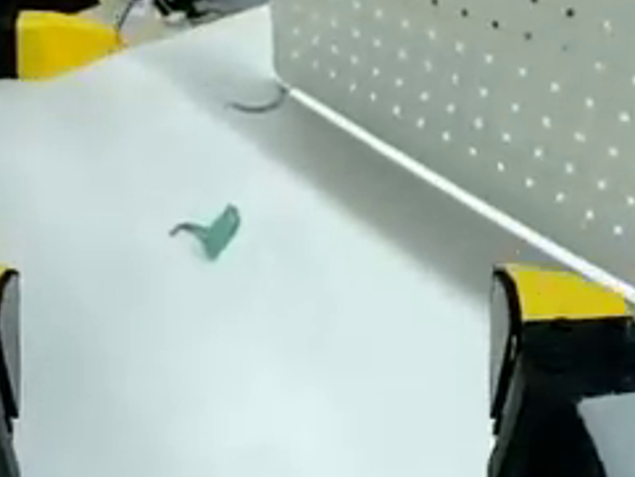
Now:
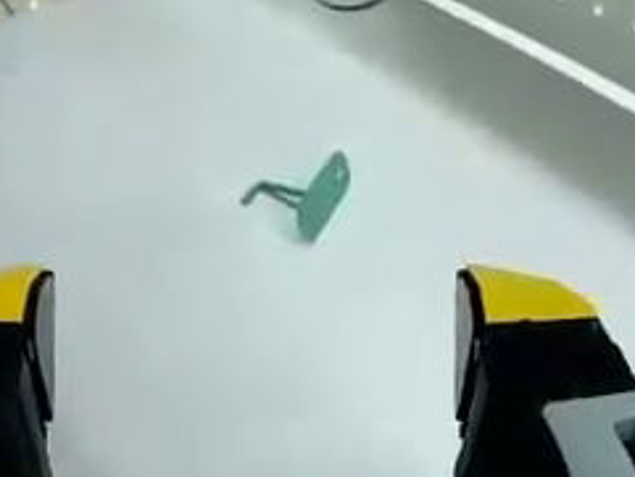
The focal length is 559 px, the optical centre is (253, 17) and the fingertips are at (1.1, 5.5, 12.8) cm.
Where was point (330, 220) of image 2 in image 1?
[225, 250]
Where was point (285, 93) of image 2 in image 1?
[201, 167]
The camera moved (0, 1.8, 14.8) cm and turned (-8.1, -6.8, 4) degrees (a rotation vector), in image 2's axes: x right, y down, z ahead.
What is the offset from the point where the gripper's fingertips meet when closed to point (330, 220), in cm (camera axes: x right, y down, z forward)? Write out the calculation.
Match in image 1: (225, 250)
Lens distortion: too large to triangulate
Depth ≈ 24.0 cm
Right of the camera ≈ 3.5 cm
Down from the camera ≈ 9.2 cm
From the fingertips = (right, down, depth) - fingertips = (3.5, 9.2, 24.0) - (1.1, 5.5, 12.8) = (2.4, 3.7, 11.2) cm
Between the fingers? no
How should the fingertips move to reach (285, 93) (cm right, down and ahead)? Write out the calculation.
Match in image 1: (201, 167)
Lens distortion: small
Corrected for the turn = (201, 167) rotated by (8.1, 6.8, -4) degrees = (276, 85)
Parallax in x = 276 - 285 = -9 px, too small to triangulate
Depth ≈ 32.3 cm
Right of the camera = (x - centre x) · depth / focal length = (285 - 253) · 32.3 / 559 = 1.8 cm
Down from the camera = (y - centre y) · depth / focal length = (93 - 17) · 32.3 / 559 = 4.4 cm
From the fingertips = (right, down, depth) - fingertips = (1.8, 4.4, 32.3) - (1.1, 5.5, 12.8) = (0.7, -1.1, 19.5) cm
Between the fingers? no
